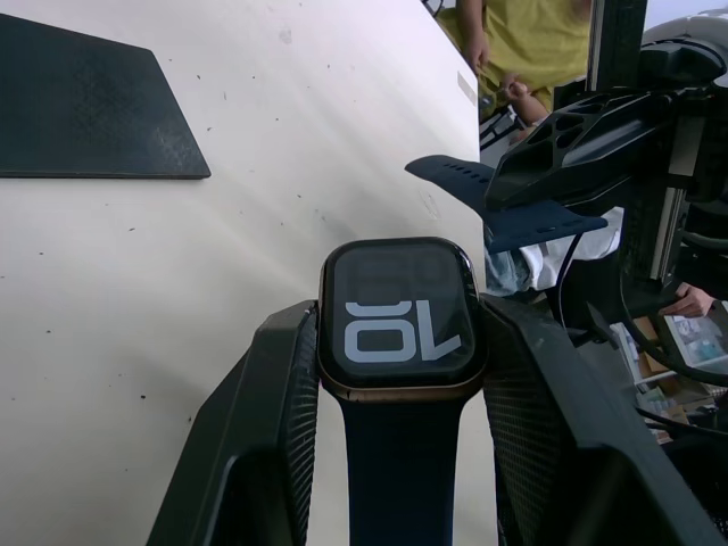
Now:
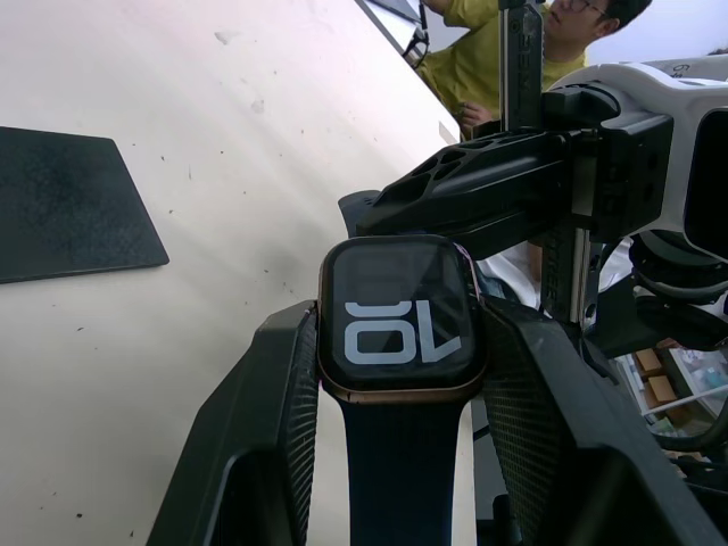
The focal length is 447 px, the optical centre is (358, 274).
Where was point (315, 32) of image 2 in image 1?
out of view
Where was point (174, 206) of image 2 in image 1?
[212, 124]
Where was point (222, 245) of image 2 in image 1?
[258, 166]
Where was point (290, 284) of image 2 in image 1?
[322, 212]
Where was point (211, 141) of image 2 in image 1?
[243, 65]
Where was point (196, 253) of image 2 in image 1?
[234, 171]
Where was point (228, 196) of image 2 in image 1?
[261, 120]
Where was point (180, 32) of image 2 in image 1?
out of view
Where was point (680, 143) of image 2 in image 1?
out of view
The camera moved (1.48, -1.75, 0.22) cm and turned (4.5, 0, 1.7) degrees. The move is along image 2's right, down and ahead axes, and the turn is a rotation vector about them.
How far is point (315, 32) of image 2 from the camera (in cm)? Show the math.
In image 1: out of view, so can't triangulate
Depth by eye ≈ 42.8 cm
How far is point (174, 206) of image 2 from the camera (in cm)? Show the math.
In image 1: (212, 124)
Lens distortion: small
With the camera's turn undone = (212, 124) rotated by (-4.5, 0, -1.7) degrees = (211, 166)
Shift in y = 166 − 206 = -40 px
Pixels from centre = 166 − 274 = -108 px
Depth = (focal length × move down − pixels from centre × move ahead) ÷ shift = (447 × (-1.75) − (-108) × 0.22) ÷ (-40) = (-782.25 − (-23.76)) ÷ (-40) = -758.49 ÷ (-40) = 19.0 cm
